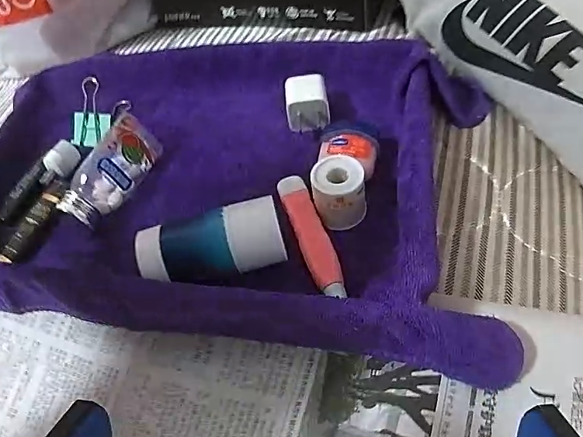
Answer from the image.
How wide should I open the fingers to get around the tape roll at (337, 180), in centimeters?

It's about 2.8 centimeters across.

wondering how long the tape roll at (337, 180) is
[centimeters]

I'd put the tape roll at (337, 180) at 4.1 centimeters.

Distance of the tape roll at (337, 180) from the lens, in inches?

I'd say 10.1 inches.

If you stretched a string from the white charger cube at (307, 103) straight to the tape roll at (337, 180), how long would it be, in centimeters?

I'd say 7.1 centimeters.

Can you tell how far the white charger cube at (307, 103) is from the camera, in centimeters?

Its depth is about 29.2 centimeters.

